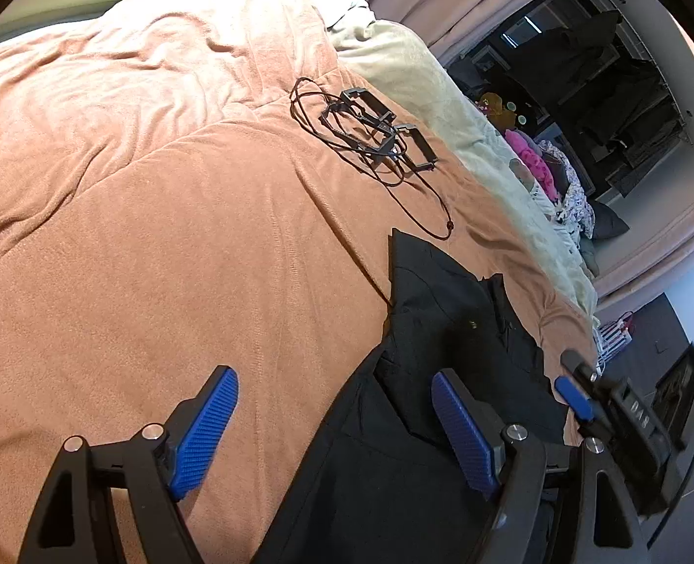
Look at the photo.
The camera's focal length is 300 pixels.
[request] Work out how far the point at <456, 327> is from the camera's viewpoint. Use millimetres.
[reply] 336 millimetres
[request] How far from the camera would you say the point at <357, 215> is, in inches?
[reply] 14 inches
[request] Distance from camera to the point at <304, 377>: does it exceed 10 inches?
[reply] no
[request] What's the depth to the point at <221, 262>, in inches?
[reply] 8 inches
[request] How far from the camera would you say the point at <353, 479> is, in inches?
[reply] 7 inches
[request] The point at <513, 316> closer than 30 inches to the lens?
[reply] yes
